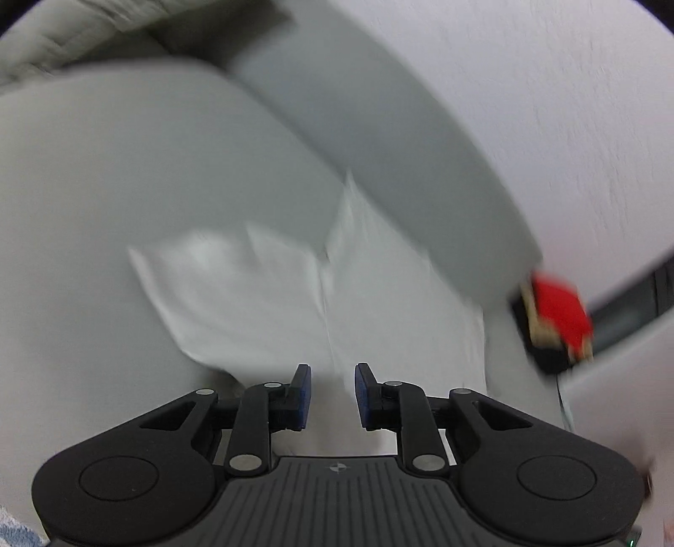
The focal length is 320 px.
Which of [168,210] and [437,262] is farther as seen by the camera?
[437,262]

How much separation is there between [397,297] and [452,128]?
37.3 cm

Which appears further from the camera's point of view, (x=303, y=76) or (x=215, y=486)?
(x=303, y=76)

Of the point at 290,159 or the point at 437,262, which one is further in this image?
the point at 437,262

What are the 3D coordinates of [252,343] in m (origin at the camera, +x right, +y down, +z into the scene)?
(-0.061, 0.032, 0.210)

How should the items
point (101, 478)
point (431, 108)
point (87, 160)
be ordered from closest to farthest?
point (101, 478)
point (87, 160)
point (431, 108)

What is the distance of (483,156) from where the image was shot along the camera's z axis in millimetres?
542

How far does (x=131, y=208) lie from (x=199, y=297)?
8.7 cm

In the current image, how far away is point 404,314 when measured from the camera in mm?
395

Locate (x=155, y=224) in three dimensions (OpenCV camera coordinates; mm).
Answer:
(-136, -54, 198)

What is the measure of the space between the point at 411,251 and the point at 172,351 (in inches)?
17.33

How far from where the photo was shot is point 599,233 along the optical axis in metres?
0.642

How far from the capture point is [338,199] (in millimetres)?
438

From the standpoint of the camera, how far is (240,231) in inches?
10.34

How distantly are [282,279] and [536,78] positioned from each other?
0.706 meters

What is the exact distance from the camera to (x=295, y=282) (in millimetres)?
280

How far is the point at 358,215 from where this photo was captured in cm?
45.6

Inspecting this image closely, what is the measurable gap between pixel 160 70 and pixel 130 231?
307 mm

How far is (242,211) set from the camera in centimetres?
27.6

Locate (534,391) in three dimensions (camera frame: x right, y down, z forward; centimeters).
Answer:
(41.6, 20.1, 55.6)

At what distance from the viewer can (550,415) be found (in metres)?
0.527

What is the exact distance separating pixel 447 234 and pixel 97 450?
2.066ft

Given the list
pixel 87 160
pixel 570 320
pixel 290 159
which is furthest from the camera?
pixel 570 320
